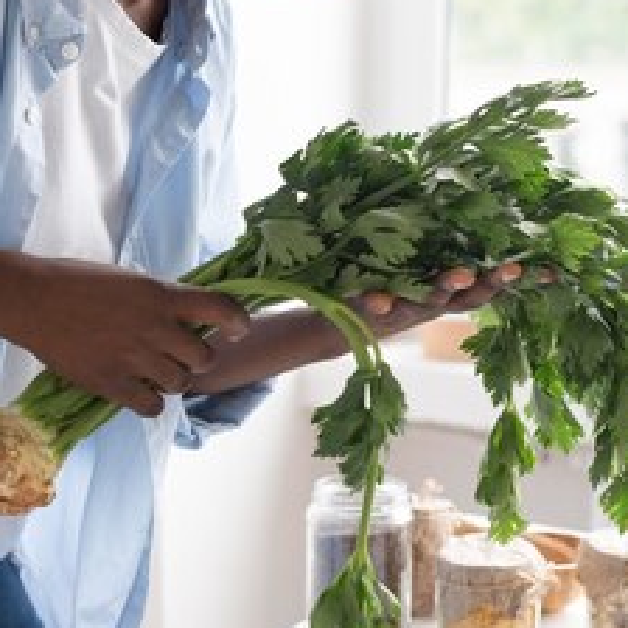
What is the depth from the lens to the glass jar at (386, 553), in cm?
146.3
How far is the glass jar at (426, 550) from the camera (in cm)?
157.6
